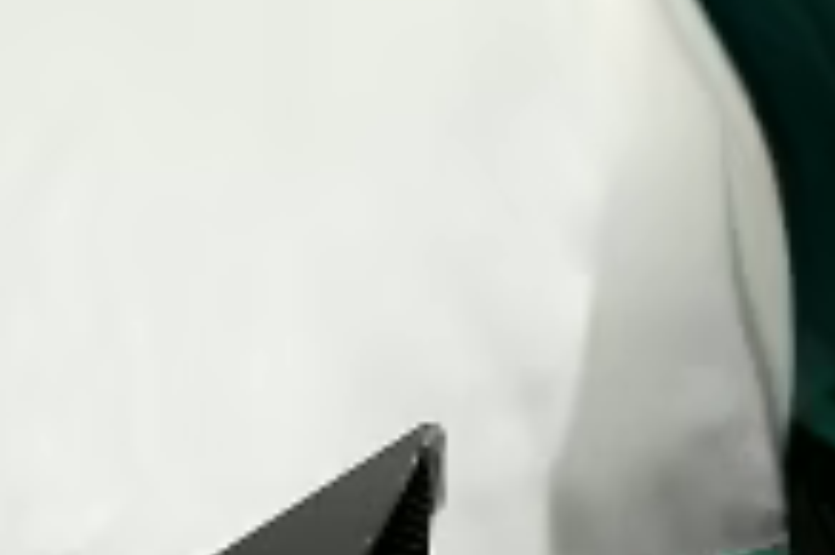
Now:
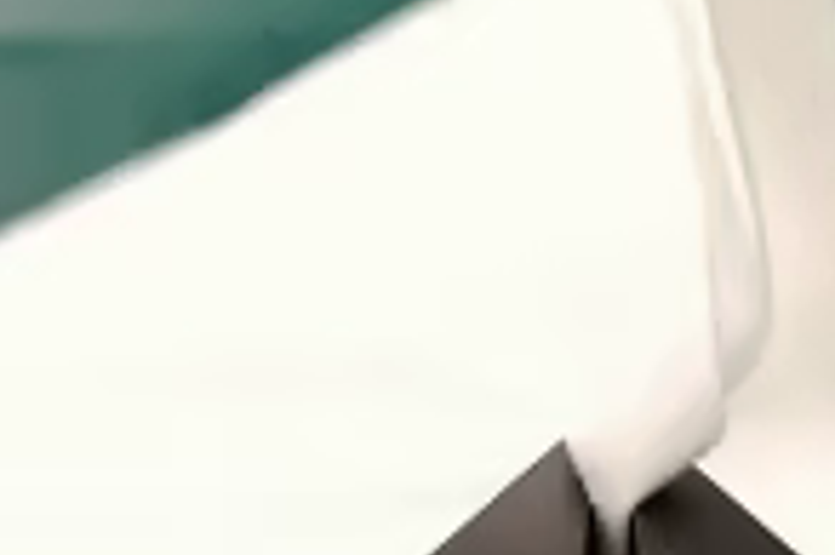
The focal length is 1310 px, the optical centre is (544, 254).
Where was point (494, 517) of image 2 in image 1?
on the gripper
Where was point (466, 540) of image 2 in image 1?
on the gripper
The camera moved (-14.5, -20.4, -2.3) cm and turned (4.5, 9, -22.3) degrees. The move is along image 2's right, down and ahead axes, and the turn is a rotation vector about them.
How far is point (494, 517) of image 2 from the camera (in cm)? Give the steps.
Match in image 1: it moves with the camera, so can't triangulate
Estimated depth ~ 13.6 cm
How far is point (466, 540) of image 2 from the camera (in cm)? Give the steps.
Match in image 1: it moves with the camera, so can't triangulate
Estimated depth ~ 12.6 cm
